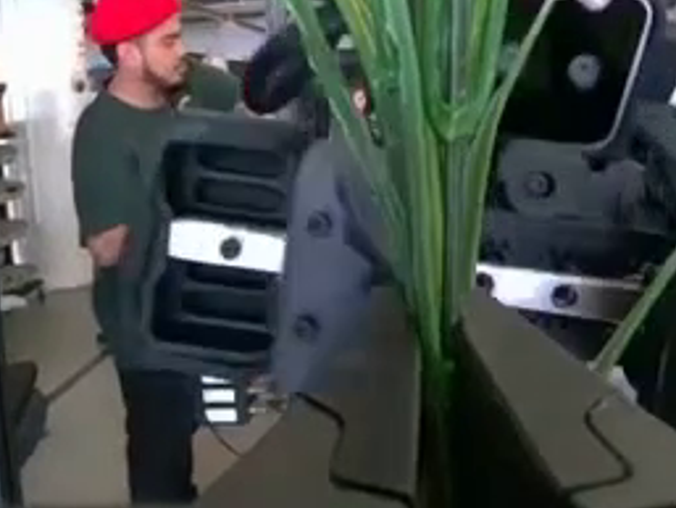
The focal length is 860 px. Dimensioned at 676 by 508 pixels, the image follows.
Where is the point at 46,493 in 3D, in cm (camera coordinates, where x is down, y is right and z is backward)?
(80.5, -99.0, -294.5)

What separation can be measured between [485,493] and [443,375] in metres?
0.016

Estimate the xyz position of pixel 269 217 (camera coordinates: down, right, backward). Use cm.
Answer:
(-0.9, -1.7, -20.9)

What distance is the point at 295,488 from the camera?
6.2 cm

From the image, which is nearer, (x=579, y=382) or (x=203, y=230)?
(x=579, y=382)

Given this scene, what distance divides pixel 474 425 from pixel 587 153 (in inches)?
5.72

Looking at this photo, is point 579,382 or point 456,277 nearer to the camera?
point 579,382

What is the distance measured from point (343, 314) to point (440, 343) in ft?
0.339

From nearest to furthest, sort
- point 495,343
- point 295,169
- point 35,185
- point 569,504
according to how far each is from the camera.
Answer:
point 569,504
point 495,343
point 295,169
point 35,185

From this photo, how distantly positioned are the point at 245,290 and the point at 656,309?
9.7 cm

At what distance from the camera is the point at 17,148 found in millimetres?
4869

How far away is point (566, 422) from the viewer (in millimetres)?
71

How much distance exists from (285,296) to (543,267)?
63 mm

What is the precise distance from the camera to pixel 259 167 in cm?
20.5

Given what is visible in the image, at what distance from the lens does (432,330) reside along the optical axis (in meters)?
0.094

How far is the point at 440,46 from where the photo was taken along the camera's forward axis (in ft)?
0.314

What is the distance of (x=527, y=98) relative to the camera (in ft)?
0.697

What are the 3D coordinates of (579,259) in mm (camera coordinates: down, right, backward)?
(1, 59, -210)

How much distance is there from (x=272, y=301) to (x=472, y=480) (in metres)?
0.133

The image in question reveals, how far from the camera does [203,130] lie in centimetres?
20.5

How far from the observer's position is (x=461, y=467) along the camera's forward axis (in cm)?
8.7

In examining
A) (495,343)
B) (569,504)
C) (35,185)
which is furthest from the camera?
(35,185)
